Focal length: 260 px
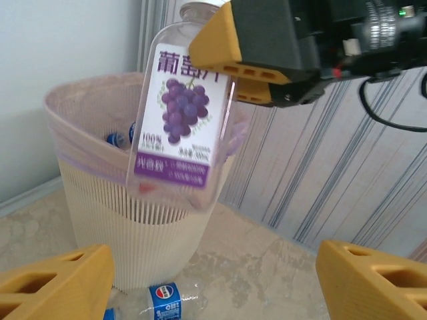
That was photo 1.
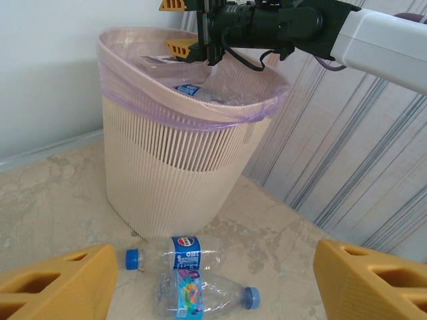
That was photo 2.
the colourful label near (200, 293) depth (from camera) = 37 cm
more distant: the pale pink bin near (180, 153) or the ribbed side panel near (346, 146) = The ribbed side panel
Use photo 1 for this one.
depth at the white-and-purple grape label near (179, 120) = 18 cm
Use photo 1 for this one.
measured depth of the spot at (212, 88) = 18 cm
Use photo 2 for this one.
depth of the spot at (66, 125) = 66 cm
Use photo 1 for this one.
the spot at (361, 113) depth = 51 cm
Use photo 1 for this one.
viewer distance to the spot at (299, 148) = 60 cm
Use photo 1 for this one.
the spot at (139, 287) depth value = 42 cm
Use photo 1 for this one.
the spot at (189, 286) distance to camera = 43 cm
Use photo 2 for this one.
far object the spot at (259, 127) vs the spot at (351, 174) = The spot at (351, 174)
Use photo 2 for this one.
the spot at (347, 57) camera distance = 28 cm
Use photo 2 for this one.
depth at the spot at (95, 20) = 56 cm
